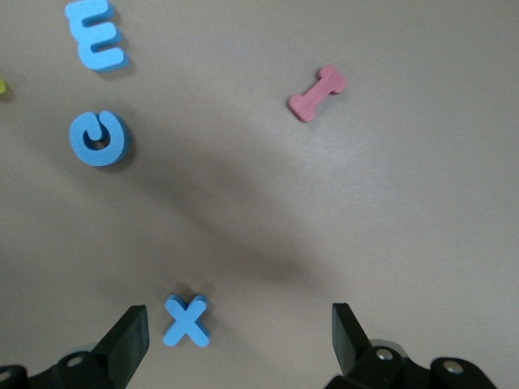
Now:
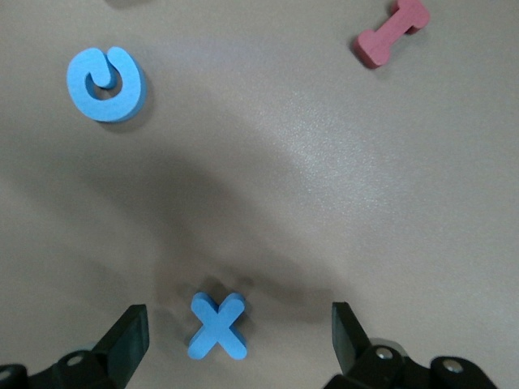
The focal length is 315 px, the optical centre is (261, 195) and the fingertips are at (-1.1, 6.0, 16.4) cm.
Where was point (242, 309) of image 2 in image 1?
[204, 308]
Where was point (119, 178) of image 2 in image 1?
[110, 207]
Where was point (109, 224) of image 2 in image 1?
[102, 242]
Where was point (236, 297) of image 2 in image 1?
[200, 299]
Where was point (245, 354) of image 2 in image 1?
[208, 342]
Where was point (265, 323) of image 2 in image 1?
[225, 318]
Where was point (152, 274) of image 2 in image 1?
[135, 280]
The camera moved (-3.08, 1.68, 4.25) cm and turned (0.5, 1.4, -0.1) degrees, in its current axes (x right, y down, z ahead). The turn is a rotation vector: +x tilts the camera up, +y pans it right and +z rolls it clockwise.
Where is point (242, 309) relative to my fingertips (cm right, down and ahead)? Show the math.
Same point in image 1: (204, 308)
Lens distortion: small
Without the rotation = (204, 308) rotated by (-0.5, -1.4, 0.1) degrees = (196, 312)
Shift in x = 196 − 242 = -46 px
Pixels from centre = 196 − 261 = -65 px
Depth = (focal length × move right − pixels from centre × move ahead) / shift = (315 × (-3.08) − (-65) × 4.25) / (-46) = (-970.2 − (-276.25)) / (-46) = -693.95 / (-46) = 15.1 cm
Right of the camera = (x − centre x) × depth / focal length = (242 − 261) × 15.1 / 315 = -0.9 cm
Down from the camera = (y − centre y) × depth / focal length = (309 − 195) × 15.1 / 315 = 5.5 cm
From the fingertips = (right, down, depth) − fingertips = (-0.9, 5.5, 15.1) − (-1.1, 6.0, 16.4) = (0.2, -0.5, -1.3) cm
Would the fingertips close on that exact spot? yes
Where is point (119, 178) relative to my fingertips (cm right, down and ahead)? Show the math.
Same point in image 1: (110, 207)
Lens distortion: small
Without the rotation = (110, 207) rotated by (-0.5, -1.4, 0.1) degrees = (100, 210)
Shift in y = 210 − 178 = 32 px
Pixels from centre = 210 − 195 = 15 px
Depth = (focal length × move down − pixels from centre × move ahead) / shift = (315 × 1.68 − 15 × 4.25) / 32 = (529.2 − 63.75) / 32 = 465.45 / 32 = 14.5 cm
Right of the camera = (x − centre x) × depth / focal length = (119 − 261) × 14.5 / 315 = -6.5 cm
Down from the camera = (y − centre y) × depth / focal length = (178 − 195) × 14.5 / 315 = -0.8 cm
From the fingertips = (right, down, depth) − fingertips = (-6.5, -0.8, 14.5) − (-1.1, 6.0, 16.4) = (-5.4, -6.8, -1.9) cm
Would the fingertips close on that exact spot? no
